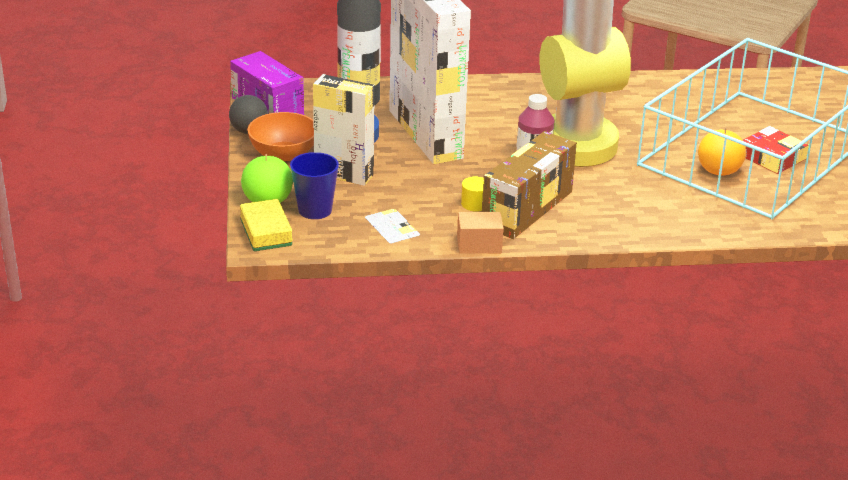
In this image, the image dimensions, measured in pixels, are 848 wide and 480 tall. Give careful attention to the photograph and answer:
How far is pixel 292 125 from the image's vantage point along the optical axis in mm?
2503

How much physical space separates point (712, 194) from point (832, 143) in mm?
231

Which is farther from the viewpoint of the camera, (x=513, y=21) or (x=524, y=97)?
(x=513, y=21)

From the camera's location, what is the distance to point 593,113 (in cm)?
244.3

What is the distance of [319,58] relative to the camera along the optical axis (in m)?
4.70

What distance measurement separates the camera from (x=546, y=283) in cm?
368.0

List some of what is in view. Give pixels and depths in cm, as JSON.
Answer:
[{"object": "box", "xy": [530, 182], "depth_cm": 225.3}, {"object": "cup", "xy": [314, 183], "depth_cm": 225.9}]

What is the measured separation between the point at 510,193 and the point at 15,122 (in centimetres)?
247.0

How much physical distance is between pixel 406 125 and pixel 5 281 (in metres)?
1.51

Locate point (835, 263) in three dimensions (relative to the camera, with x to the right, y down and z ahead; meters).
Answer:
(1.065, 0.061, 3.790)

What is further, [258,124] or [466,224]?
[258,124]

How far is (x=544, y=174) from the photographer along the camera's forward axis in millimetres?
2285

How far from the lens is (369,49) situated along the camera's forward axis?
8.394 feet

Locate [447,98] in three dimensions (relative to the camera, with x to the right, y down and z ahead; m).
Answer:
(0.038, -0.232, 2.399)

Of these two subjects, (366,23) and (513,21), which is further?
(513,21)

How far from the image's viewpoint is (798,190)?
2.42 m

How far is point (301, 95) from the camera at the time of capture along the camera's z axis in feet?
8.41

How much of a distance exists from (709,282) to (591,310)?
13.30 inches
